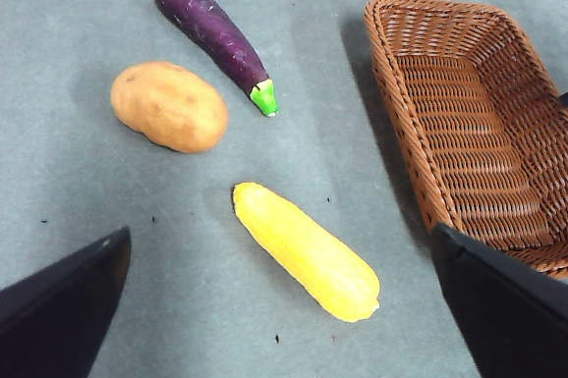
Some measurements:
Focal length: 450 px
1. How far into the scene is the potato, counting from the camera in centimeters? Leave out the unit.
32.7
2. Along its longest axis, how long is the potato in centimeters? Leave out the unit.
9.0
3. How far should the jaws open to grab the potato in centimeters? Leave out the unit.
6.1
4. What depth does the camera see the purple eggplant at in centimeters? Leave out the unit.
40.7
